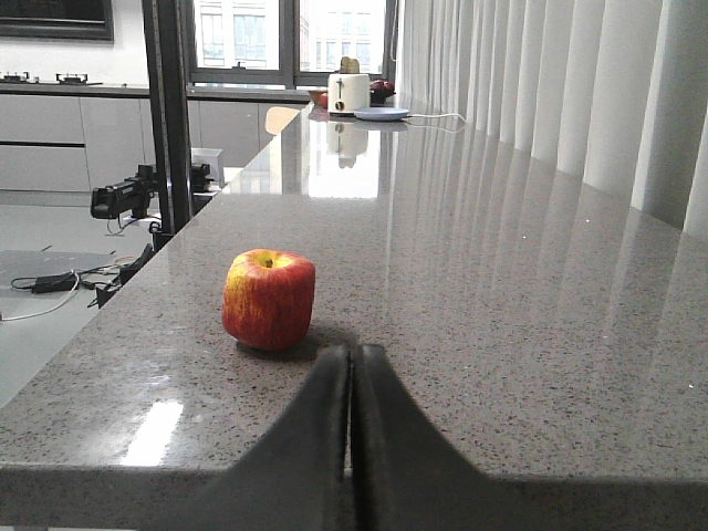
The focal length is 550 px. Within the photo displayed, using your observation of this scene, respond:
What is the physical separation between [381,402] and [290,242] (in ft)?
1.86

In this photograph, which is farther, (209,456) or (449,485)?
(209,456)

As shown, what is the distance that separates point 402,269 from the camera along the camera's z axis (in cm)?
57.5

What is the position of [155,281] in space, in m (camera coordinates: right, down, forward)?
(-0.193, 0.033, 0.523)

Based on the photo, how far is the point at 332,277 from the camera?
0.55 metres

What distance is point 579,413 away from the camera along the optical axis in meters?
0.34

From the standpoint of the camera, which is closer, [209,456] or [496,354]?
[209,456]

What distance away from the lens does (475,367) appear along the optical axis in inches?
15.12

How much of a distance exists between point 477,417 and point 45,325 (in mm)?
2394

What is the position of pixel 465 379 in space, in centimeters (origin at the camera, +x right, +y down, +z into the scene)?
(7.2, 8.9, 36.8)

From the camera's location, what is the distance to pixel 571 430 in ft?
1.05

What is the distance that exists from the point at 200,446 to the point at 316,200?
59.7cm

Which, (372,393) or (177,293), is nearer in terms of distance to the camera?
(372,393)

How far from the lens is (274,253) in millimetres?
411

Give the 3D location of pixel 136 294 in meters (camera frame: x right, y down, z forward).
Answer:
(-0.199, 0.043, 0.493)

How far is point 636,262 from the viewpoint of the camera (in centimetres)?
61.0

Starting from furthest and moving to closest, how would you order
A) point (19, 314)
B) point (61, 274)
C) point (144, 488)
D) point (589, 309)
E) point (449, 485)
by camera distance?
point (61, 274)
point (19, 314)
point (589, 309)
point (144, 488)
point (449, 485)

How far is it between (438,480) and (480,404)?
286 millimetres

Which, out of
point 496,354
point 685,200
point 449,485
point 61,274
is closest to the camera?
point 449,485

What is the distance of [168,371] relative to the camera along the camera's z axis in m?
0.37

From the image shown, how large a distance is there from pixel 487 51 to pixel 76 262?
242.4 cm

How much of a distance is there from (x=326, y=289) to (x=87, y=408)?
0.24m

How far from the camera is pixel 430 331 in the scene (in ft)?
1.43
